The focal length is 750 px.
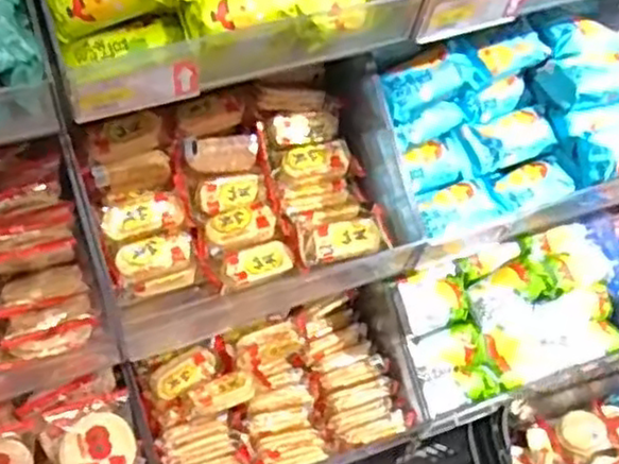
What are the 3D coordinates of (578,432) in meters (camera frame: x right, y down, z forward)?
(0.466, 0.349, 1.329)

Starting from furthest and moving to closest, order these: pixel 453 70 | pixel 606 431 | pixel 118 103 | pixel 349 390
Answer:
pixel 606 431
pixel 349 390
pixel 453 70
pixel 118 103

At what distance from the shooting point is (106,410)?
2.548ft

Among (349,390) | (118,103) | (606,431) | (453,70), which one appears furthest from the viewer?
(606,431)

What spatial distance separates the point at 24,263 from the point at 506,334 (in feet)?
1.847

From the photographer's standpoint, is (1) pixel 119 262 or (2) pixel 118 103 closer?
(2) pixel 118 103

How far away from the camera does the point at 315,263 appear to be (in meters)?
0.793

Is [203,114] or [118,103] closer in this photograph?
[118,103]

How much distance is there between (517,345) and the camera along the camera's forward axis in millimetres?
929

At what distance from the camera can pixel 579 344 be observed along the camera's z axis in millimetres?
949

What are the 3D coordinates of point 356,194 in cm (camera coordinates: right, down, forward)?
(5.1, -4.1, 83.2)

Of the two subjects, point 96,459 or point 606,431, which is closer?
point 96,459

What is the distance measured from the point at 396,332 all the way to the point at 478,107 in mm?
269

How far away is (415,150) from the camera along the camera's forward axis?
32.03 inches

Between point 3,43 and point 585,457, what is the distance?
1141 millimetres

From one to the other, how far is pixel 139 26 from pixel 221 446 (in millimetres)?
484

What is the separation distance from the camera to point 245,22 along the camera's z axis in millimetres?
577

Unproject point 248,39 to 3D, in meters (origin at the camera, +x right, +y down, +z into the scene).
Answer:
(-0.049, -0.154, 0.598)

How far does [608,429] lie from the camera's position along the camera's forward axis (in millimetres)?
1324

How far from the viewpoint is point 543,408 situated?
1.346 m

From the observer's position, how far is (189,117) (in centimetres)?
78.5

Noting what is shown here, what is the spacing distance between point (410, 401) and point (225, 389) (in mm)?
214

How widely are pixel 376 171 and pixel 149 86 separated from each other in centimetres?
29.5
